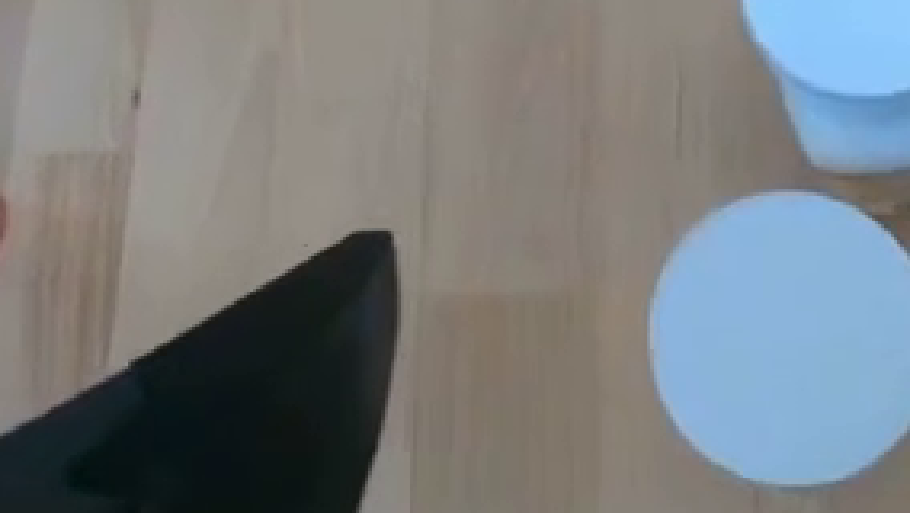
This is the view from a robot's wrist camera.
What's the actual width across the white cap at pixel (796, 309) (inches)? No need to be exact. The white cap at pixel (796, 309): about 2 in.
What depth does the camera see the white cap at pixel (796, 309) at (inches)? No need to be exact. Close to 6 in.
